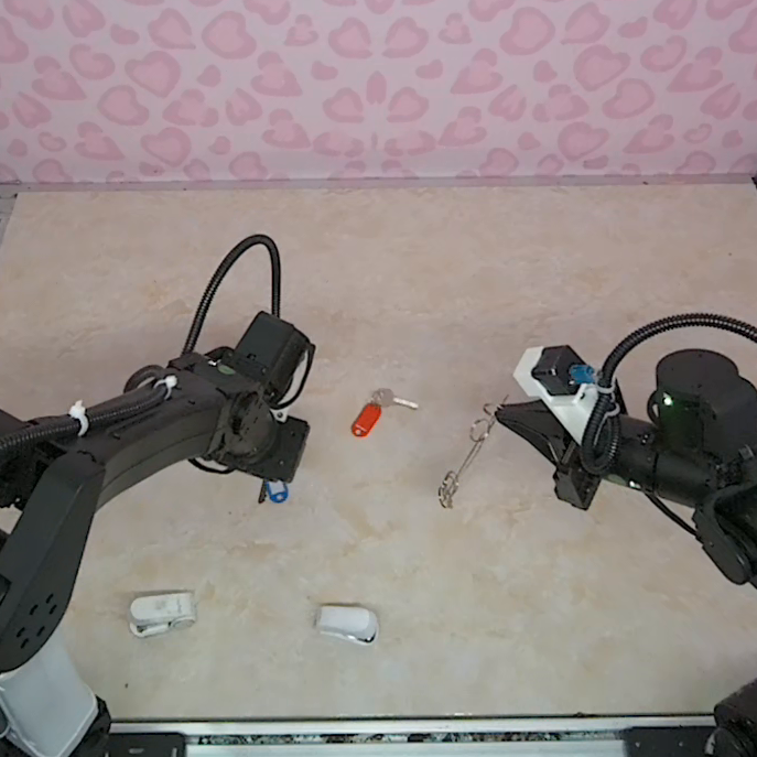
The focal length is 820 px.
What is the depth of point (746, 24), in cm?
105.8
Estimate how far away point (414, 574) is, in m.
0.871
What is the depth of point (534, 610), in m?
0.846
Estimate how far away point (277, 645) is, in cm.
82.9
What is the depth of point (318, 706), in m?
0.796
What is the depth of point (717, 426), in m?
0.584
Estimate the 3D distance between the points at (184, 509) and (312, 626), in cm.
19.3
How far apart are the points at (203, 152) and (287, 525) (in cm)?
56.3
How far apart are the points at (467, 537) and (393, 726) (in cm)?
20.2
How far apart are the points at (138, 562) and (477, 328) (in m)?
0.496
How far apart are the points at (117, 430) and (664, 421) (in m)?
0.401
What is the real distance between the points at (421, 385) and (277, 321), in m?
0.309
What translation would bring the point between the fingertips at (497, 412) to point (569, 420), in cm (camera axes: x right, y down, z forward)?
3.8, -1.3, -10.0
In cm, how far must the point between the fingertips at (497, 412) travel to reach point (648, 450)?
15.0
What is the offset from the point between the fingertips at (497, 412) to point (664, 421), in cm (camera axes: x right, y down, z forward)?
9.8, -2.1, -14.6
